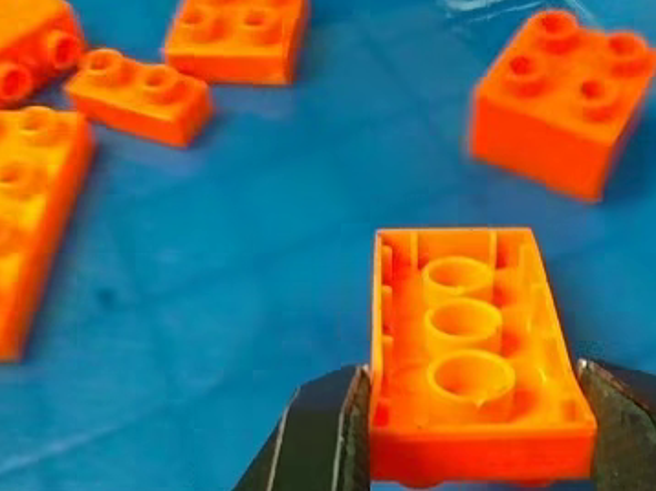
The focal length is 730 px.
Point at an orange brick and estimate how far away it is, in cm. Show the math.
Position in the image: (477, 396)
Edges: (372, 358), (568, 358)
Span in pixels = 568 - 372 = 196 px
True span ≈ 2.8 cm
Distance = focal length × true span / span in pixels = 730 × 2.8 / 196 = 10.4 cm
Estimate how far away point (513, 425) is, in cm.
9.3
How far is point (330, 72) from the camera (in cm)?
19.3
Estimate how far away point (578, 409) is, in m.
0.10
